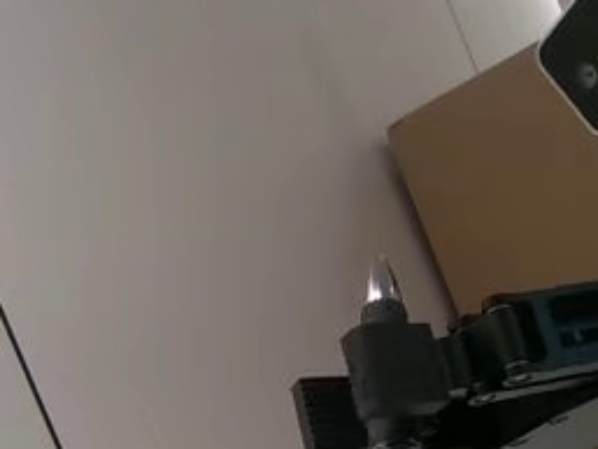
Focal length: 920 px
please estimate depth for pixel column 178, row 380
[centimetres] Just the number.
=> 66.7
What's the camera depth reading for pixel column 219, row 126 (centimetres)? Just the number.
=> 83.3
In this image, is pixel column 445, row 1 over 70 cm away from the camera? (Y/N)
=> Y
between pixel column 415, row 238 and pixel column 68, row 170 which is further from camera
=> pixel column 415, row 238
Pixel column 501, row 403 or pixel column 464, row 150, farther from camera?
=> pixel column 464, row 150
